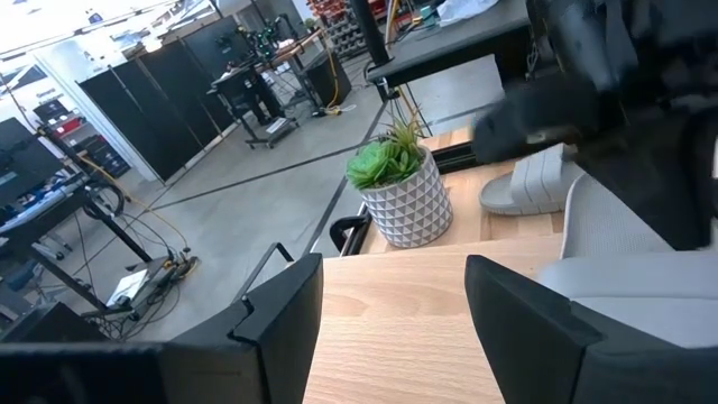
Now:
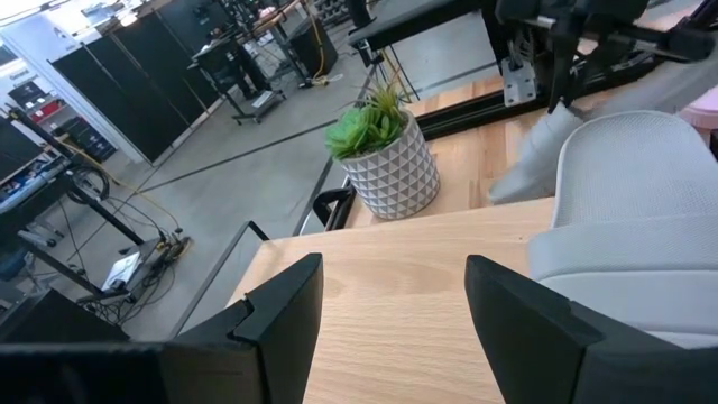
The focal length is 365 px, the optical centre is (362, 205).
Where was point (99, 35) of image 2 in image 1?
[125, 59]
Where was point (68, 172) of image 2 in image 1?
[87, 187]
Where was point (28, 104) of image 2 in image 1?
[51, 121]
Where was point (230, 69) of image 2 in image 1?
[247, 95]
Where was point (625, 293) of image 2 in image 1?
[622, 315]
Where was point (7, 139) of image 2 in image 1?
[30, 154]
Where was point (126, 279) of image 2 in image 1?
[131, 296]
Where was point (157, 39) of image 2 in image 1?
[180, 65]
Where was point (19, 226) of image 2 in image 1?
[34, 238]
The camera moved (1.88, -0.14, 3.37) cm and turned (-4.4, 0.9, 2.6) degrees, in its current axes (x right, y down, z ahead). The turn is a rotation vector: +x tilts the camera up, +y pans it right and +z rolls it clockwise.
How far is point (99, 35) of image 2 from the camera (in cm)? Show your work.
In image 1: (125, 59)
Lens distortion: small
With the camera's turn undone = (125, 59) rotated by (4.4, -0.9, -2.6) degrees = (101, 35)
Disparity in x = 101 − 99 = 2 px, too small to triangulate
Depth ≈ 399.4 cm
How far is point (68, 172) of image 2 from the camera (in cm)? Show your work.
In image 1: (87, 187)
Lens distortion: small
With the camera's turn undone = (87, 187) rotated by (4.4, -0.9, -2.6) degrees = (75, 171)
Disparity in x = 75 − 68 = 7 px, too small to triangulate
Depth ≈ 248.6 cm
